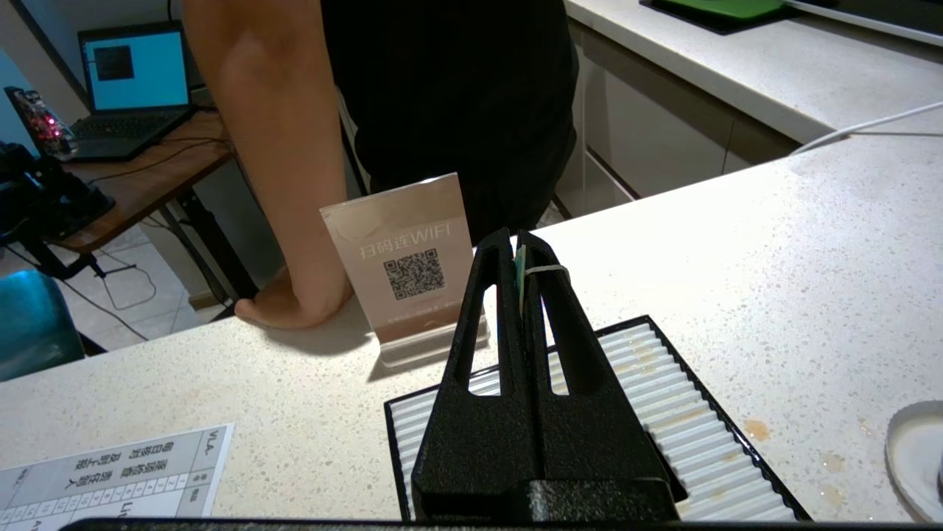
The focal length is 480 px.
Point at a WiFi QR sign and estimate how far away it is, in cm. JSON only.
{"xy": [414, 271], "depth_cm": 39.7}
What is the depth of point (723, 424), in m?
0.186
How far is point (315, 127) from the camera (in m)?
0.383
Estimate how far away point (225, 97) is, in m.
0.356
